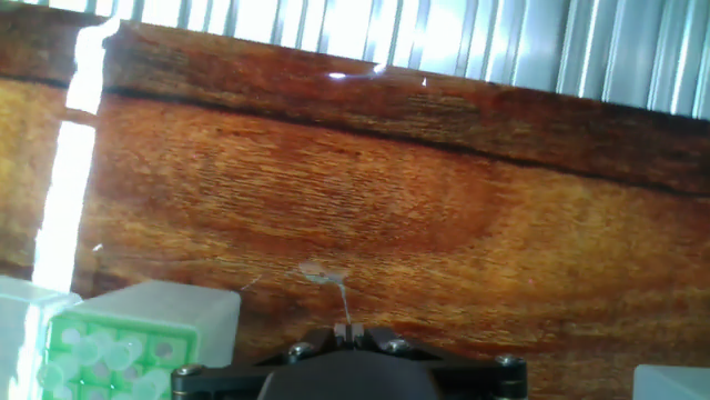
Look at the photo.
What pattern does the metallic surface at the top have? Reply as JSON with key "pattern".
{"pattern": "parallel ridges"}
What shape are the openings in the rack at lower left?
small and round
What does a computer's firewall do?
A firewall monitors network traffic and blocks connections that its rules don't allow.
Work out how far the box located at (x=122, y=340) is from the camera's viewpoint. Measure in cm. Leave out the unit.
28.9
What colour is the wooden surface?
The wooden surface is reddish brown.
